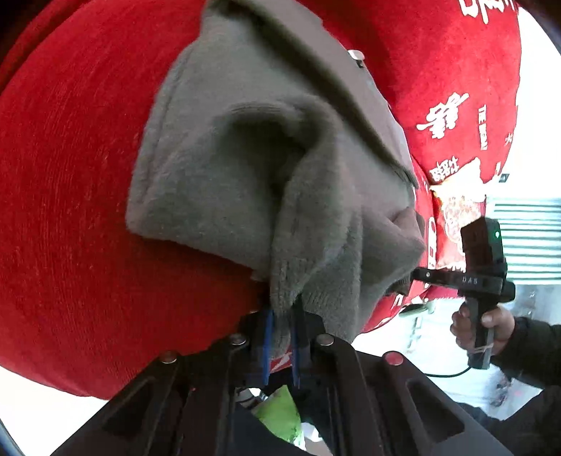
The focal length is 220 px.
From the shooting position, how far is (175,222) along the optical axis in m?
0.09

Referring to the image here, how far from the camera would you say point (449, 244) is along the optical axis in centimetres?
84.9

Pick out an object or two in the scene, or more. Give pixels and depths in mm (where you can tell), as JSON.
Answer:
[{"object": "red cloth", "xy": [64, 209]}, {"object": "small grey-olive knit garment", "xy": [244, 166], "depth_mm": 105}]

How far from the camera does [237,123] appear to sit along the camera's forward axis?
0.09m

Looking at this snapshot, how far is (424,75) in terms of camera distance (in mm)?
339

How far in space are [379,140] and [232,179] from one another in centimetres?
19.0

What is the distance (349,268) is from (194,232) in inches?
3.33

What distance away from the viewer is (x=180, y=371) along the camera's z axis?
5.8 centimetres

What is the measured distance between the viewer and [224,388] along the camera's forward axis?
0.166 ft

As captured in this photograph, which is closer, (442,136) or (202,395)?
(202,395)

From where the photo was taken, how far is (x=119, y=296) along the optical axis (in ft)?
0.28

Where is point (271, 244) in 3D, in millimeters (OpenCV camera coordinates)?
(-5, 9, 114)

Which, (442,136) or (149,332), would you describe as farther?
(442,136)

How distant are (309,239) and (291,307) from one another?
34 mm

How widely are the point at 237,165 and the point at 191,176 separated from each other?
2.4cm

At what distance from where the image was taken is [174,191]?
0.277ft

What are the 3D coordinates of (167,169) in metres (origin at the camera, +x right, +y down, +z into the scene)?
(-0.046, -0.024, 0.081)

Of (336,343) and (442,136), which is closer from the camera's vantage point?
(336,343)
